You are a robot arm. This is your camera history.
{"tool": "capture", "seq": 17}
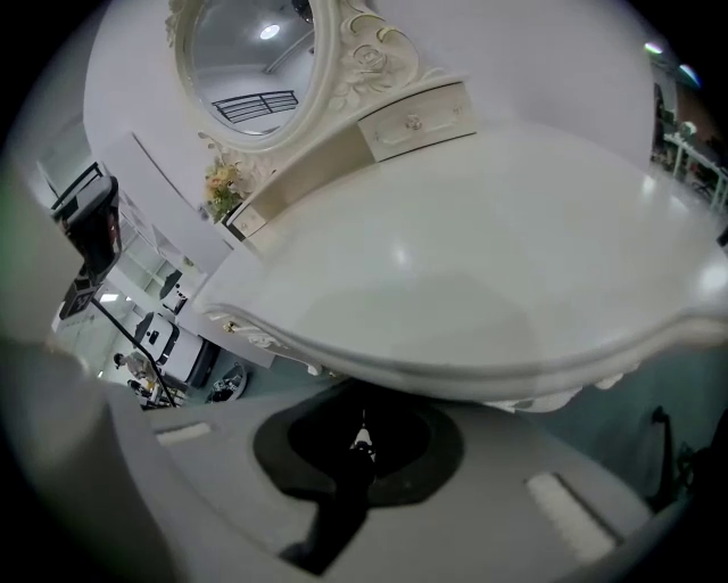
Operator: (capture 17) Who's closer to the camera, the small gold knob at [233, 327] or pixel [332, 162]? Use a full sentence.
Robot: Between the small gold knob at [233, 327] and pixel [332, 162], the one more in the foreground is pixel [332, 162].
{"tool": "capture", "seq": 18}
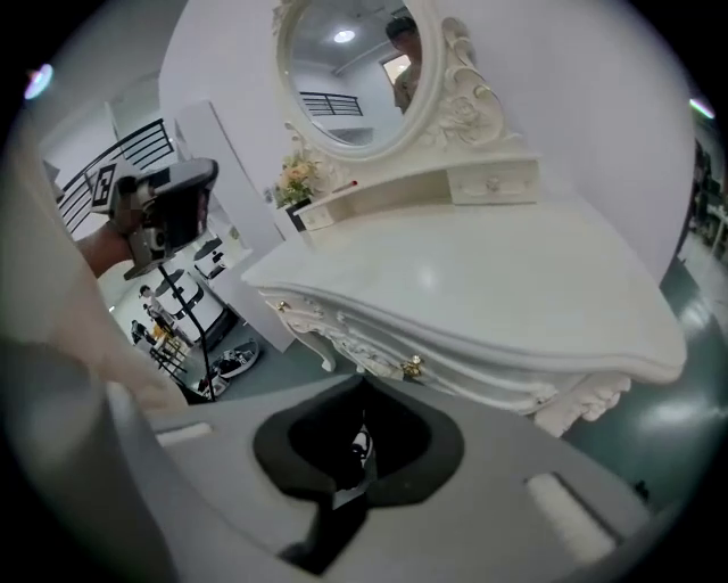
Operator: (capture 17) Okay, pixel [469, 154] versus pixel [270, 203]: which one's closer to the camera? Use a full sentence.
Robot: Of the two, pixel [469, 154] and pixel [270, 203], the one nearest the camera is pixel [469, 154].
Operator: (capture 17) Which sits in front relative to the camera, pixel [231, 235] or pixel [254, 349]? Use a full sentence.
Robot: Checking pixel [231, 235] against pixel [254, 349], the one with less depth is pixel [231, 235].
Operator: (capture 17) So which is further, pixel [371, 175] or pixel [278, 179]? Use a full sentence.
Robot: Of pixel [371, 175] and pixel [278, 179], the more remote from the camera is pixel [278, 179].
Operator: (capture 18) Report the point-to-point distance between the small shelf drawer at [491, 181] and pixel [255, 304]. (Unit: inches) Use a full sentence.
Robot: The real-world distance between the small shelf drawer at [491, 181] and pixel [255, 304] is approximately 54.3 in.
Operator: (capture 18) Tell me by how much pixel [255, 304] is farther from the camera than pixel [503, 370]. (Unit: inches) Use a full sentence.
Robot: Pixel [255, 304] is farther from the camera than pixel [503, 370] by 39.5 in.
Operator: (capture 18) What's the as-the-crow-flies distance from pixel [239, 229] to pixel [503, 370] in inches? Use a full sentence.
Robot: The distance from pixel [239, 229] to pixel [503, 370] is 53.7 in.
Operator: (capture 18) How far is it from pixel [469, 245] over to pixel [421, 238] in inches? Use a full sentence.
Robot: The Euclidean distance from pixel [469, 245] to pixel [421, 238] measures 3.3 in.
